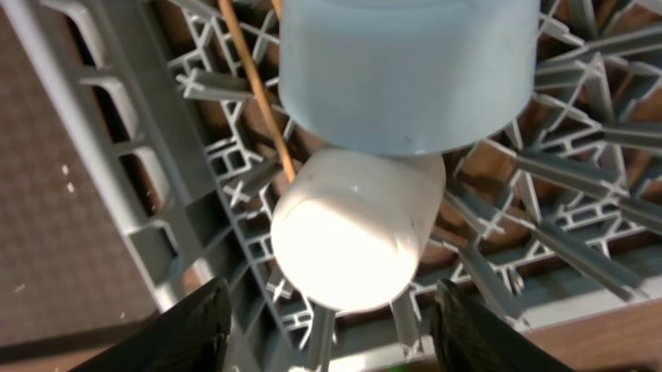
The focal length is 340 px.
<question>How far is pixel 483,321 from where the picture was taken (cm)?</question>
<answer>7.3 cm</answer>
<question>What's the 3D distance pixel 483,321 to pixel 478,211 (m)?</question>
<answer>0.097 m</answer>
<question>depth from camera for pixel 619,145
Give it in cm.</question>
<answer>20.1 cm</answer>
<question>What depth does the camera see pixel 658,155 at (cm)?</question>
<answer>21.4 cm</answer>
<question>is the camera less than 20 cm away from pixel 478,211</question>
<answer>Yes</answer>
